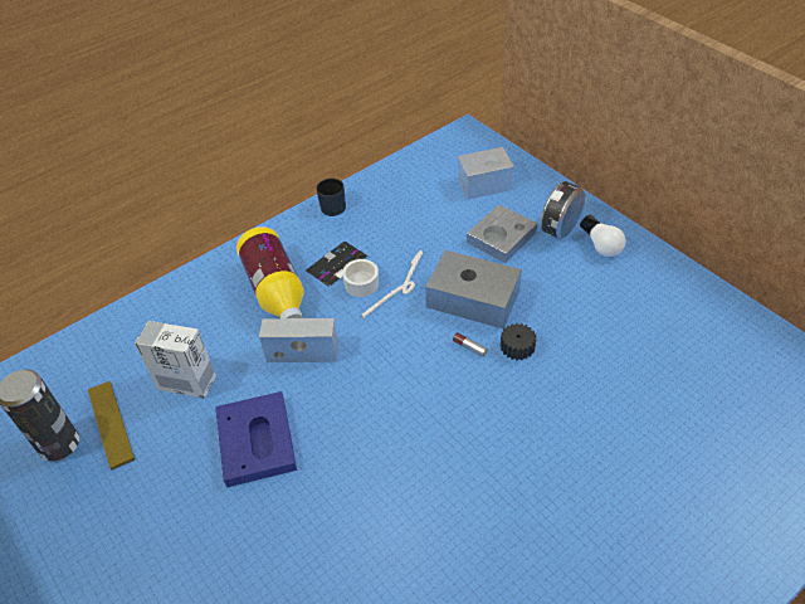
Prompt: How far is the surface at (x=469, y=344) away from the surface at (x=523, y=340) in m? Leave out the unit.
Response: 0.074

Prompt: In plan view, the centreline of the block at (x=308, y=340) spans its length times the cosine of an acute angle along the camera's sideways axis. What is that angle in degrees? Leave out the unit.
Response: 1

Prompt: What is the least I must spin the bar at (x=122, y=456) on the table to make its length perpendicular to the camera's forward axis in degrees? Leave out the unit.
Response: 63

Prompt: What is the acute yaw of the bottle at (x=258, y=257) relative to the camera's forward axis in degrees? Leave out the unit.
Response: 21

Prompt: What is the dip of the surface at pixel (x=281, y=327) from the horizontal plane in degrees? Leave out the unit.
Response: 0

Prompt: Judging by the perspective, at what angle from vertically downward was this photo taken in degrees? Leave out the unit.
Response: 42

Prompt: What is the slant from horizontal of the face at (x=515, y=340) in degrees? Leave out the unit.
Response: 1

